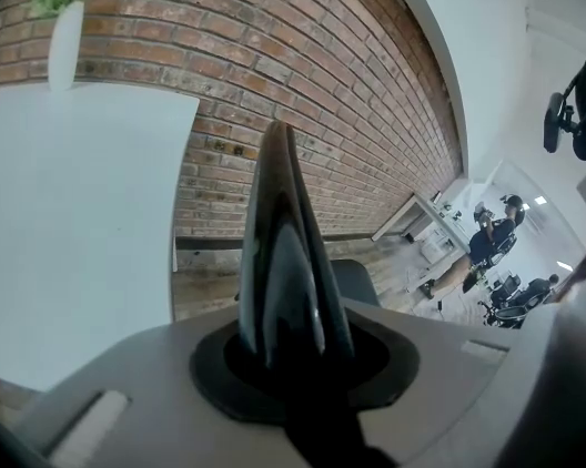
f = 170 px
distance from the surface at <337, 246> to the surface at <382, 122> is roughly 1.07 metres
The range from the camera to the surface at <382, 122> is 0.65 metres.
The distance between the camera and the surface at <333, 138> comes out to 0.65 metres.
Measured point to point, the surface at <422, 184> and the surface at <384, 217> are 0.54 metres apart.
How much farther the surface at <422, 184> is than the surface at <366, 134> from the camera: 0.71 metres.
The range from the camera to the surface at <337, 246> is 1.49 metres.
The distance between the lens and the surface at <384, 217> is 1.62 metres.
The estimated depth of the surface at <401, 298> from the camera is 1.40 metres.
